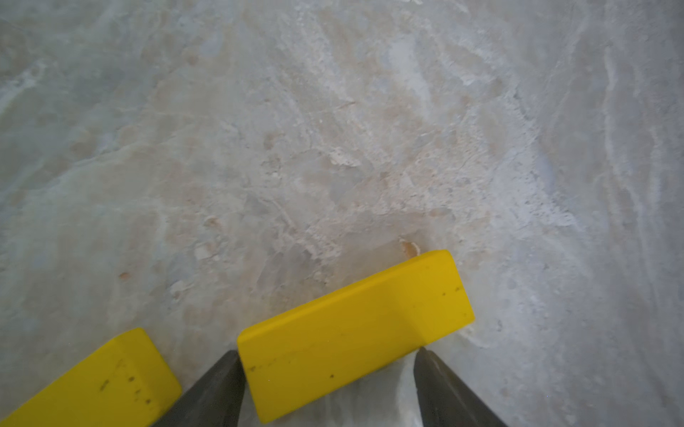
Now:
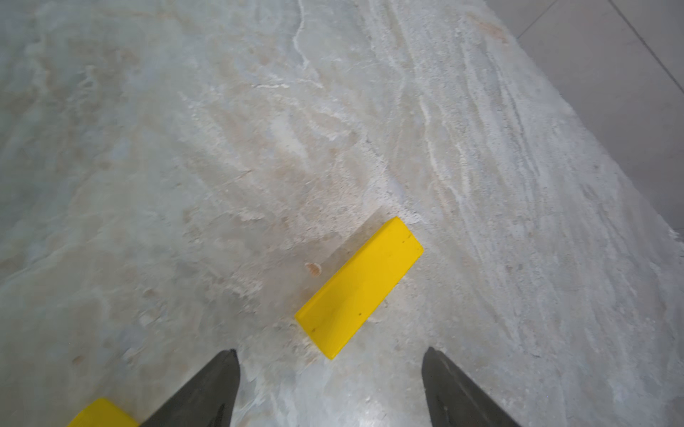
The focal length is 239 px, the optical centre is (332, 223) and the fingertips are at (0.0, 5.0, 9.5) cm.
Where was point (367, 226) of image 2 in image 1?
[493, 213]
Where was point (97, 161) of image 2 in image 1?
[185, 54]
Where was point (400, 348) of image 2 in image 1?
[508, 394]
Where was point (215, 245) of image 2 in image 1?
[295, 185]
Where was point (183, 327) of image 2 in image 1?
[240, 275]
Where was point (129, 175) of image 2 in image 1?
[215, 77]
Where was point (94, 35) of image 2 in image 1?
out of view
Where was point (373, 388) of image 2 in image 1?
out of view
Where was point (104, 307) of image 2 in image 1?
[161, 224]
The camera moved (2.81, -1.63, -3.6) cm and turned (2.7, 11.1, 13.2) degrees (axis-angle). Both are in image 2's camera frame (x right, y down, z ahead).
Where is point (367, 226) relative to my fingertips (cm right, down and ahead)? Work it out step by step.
Same point in image 1: (493, 213)
Lens distortion: small
With the camera's turn undone = (493, 213) rotated by (-2.7, -11.1, -13.2) degrees = (428, 197)
Shift in x = 428 - 367 = 61 px
Pixels from centre = 428 - 332 = 96 px
Depth = (focal length * move right - pixels from centre * move ahead) / shift = (239 * 2.81 - 96 * (-3.6)) / 61 = (671.59 - (-345.6)) / 61 = 1017.19 / 61 = 16.7 cm
Right of the camera = (x - centre x) * depth / focal length = (367 - 332) * 16.7 / 239 = 2.4 cm
Down from the camera = (y - centre y) * depth / focal length = (226 - 223) * 16.7 / 239 = 0.2 cm
From the fingertips = (right, down, depth) - fingertips = (2.4, 0.2, 16.7) - (0.0, 5.0, 9.5) = (2.4, -4.8, 7.2) cm
Between the fingers? no
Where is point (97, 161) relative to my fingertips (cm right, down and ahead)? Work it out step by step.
Same point in image 1: (185, 54)
Lens distortion: small
With the camera's turn undone = (185, 54) rotated by (-2.7, -11.1, -13.2) degrees = (77, 91)
Shift in y = 91 - 161 = -70 px
Pixels from centre = 91 - 223 = -132 px
Depth = (focal length * move down - pixels from centre * move ahead) / shift = (239 * (-1.63) - (-132) * (-3.6)) / (-70) = (-389.57 - 475.2) / (-70) = -864.77 / (-70) = 12.4 cm
Right of the camera = (x - centre x) * depth / focal length = (97 - 332) * 12.4 / 239 = -12.2 cm
Down from the camera = (y - centre y) * depth / focal length = (161 - 223) * 12.4 / 239 = -3.2 cm
From the fingertips = (right, down, depth) - fingertips = (-12.2, -3.2, 12.4) - (0.0, 5.0, 9.5) = (-12.2, -8.2, 2.9) cm
Between the fingers? no
